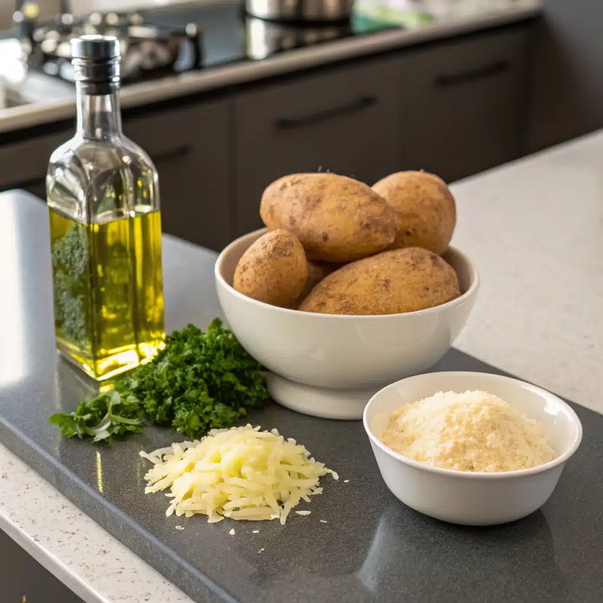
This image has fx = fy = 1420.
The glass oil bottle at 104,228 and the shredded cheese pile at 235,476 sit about 9.2 inches from each other.
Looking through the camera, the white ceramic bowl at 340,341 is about 38.8 inches away.
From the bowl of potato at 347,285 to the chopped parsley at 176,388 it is 5.8 inches.
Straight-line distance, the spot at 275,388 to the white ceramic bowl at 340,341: 3.9 inches.
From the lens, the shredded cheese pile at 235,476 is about 36.6 inches away.
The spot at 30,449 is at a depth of 39.3 inches.
